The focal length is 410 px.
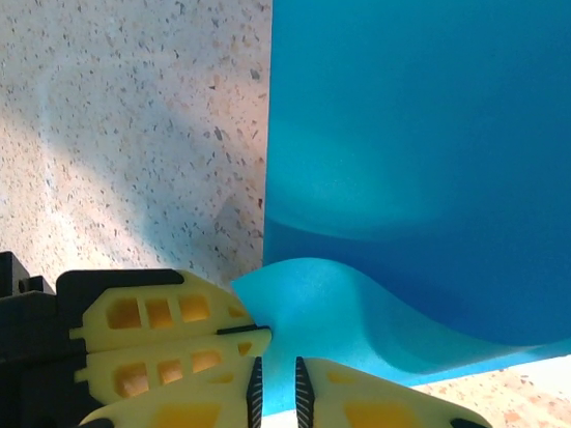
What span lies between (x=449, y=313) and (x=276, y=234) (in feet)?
0.194

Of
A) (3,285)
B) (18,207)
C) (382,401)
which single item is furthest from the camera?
(18,207)

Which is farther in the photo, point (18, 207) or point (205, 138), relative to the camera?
point (18, 207)

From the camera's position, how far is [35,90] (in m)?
0.225

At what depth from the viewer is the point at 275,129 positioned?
0.130 meters

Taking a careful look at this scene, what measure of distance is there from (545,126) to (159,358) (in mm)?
115

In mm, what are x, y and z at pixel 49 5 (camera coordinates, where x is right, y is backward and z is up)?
(-115, -195, 101)

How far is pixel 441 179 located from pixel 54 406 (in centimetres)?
11.4

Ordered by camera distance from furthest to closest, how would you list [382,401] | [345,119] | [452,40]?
1. [345,119]
2. [452,40]
3. [382,401]

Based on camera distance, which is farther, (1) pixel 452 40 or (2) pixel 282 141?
(2) pixel 282 141

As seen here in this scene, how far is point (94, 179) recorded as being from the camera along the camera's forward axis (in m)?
0.208

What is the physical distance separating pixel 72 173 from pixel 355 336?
18.2 cm

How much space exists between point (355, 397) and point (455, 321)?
2.04 inches

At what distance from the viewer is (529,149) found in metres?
0.090

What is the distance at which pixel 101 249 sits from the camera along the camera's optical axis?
223 mm

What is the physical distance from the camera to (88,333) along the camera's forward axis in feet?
0.369

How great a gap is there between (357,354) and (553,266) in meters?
0.060

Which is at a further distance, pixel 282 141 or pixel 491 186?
pixel 282 141

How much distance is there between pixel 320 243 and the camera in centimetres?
12.9

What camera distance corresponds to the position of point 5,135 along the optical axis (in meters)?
0.266

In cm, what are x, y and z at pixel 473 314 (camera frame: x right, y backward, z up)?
(4.8, -10.5, -2.6)

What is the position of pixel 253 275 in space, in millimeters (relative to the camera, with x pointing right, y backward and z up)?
(-11, -137, -21)

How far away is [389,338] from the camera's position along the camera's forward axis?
0.118 m
